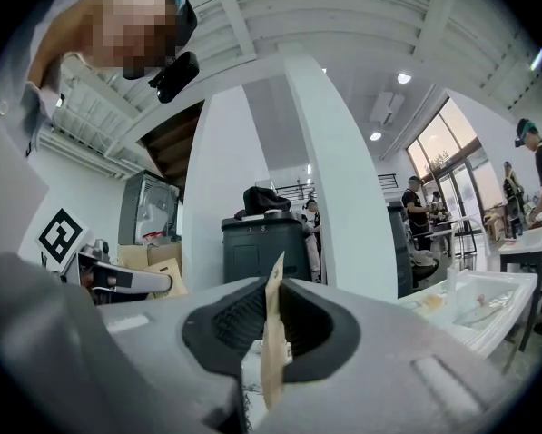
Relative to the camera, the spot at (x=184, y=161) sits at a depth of 193 centimeters.
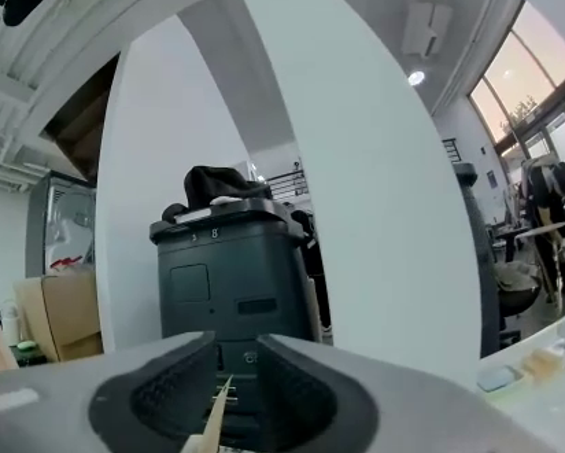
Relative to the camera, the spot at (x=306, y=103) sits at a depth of 31 centimeters.
